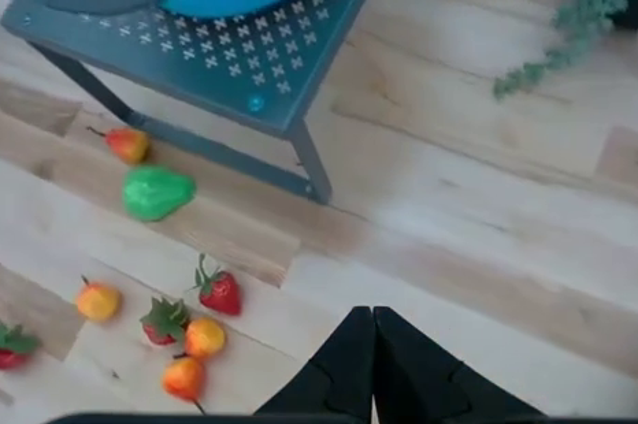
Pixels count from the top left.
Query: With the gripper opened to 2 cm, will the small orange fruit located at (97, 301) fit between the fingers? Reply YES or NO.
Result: NO
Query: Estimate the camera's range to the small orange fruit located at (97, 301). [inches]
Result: The camera is 14.0 in from the small orange fruit located at (97, 301).
